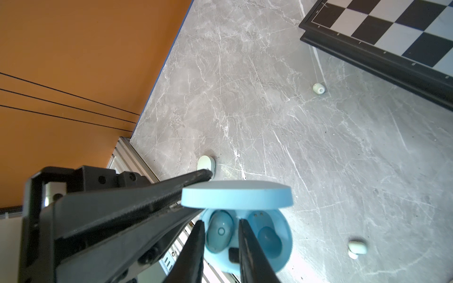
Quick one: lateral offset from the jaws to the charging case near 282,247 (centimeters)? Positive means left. -3.6
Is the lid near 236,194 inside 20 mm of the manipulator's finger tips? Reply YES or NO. NO
